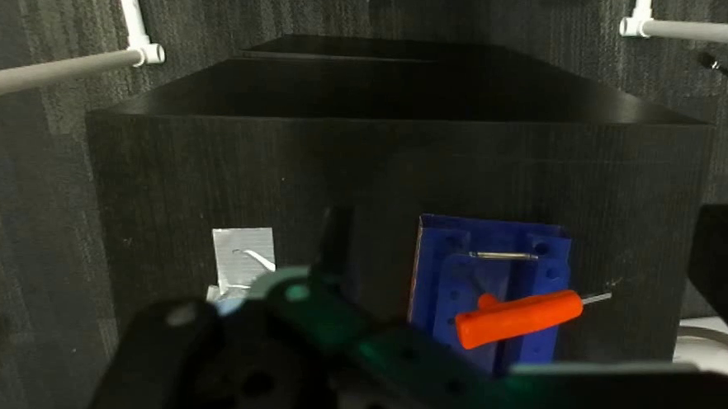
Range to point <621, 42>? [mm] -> I'd say 1430 millimeters.
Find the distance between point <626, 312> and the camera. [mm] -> It's 567 millimeters away.
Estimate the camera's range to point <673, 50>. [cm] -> Roughly 143.5 centimeters.
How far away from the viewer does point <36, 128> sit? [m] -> It's 1.550 meters away.
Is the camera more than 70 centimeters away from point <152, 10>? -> Yes
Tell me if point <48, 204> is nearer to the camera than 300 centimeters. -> Yes
